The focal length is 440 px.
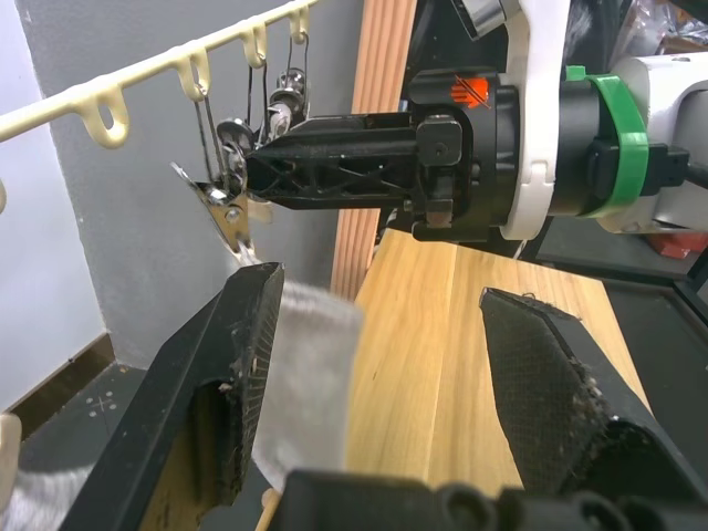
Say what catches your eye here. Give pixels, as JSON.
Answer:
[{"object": "hanging grey sock", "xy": [310, 365]}]

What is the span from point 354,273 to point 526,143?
0.414 meters

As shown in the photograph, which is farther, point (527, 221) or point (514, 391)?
point (527, 221)

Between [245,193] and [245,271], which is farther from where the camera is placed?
[245,193]

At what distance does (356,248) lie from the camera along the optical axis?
512 millimetres

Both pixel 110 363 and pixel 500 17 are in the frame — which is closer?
pixel 500 17

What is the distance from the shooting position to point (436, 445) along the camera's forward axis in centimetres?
31.3

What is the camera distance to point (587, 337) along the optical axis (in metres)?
0.074

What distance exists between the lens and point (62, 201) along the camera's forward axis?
0.846 meters

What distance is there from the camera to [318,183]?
0.140 meters

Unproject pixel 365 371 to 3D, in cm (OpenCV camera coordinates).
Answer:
(1.0, 9.1, 37.1)

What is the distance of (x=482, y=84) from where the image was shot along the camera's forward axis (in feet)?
0.422

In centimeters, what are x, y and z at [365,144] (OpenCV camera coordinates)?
(0.4, -3.7, 13.4)

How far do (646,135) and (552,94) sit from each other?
0.030 meters

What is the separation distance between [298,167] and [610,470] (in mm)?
111

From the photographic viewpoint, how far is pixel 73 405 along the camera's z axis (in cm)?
94.5

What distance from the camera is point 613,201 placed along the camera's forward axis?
0.430ft

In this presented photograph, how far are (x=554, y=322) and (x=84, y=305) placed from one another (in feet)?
3.452
